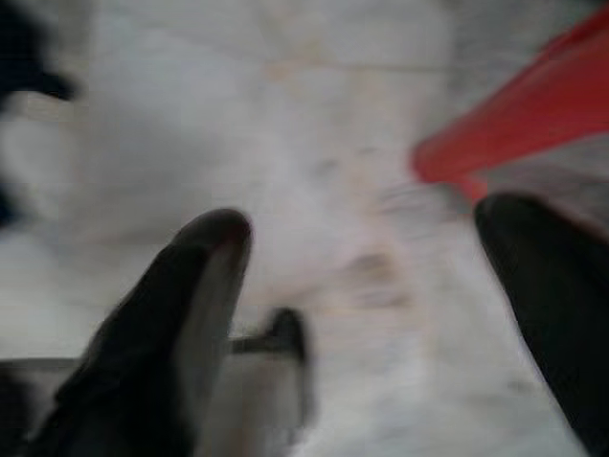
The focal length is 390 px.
Find the distance between the spot at x=271, y=262 and the camera.
60.7 cm
How far away does the spot at x=350, y=229 sit from the point where this was shot?
60.1 cm
Is it the case that the spot at x=408, y=193 is closer to the camera than the spot at x=502, y=264? Yes or no?
no
How far away does the spot at x=328, y=316 sit from the point where this was shot?
60.6 cm
What is the distance between the camera and the spot at x=428, y=255?
60.2 cm
How far does the camera sit from the spot at x=395, y=257?
60.2 cm
